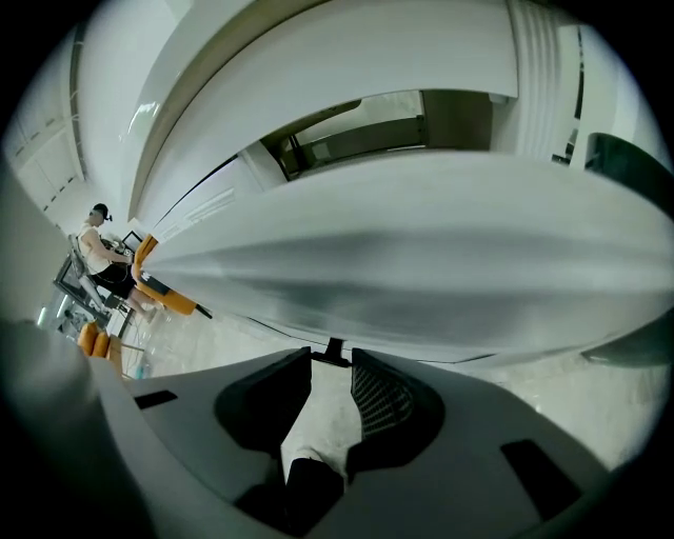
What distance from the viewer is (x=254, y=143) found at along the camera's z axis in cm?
16.5

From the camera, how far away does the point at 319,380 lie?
0.552 m

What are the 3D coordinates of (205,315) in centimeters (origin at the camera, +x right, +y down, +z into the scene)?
(-92.2, 30.9, 92.7)

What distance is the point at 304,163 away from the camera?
0.622 m

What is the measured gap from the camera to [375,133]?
489mm

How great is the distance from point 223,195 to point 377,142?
0.601 metres

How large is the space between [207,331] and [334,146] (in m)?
1.325

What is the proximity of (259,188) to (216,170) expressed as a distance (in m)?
0.074

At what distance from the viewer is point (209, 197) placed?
0.695ft

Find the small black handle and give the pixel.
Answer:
(334, 353)

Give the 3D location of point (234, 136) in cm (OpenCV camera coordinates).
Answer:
(-11.2, -15.1, 12.7)

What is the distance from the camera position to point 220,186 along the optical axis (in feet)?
0.626

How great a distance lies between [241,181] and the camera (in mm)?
179

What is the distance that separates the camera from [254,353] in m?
0.704

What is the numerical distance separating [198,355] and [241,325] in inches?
17.52
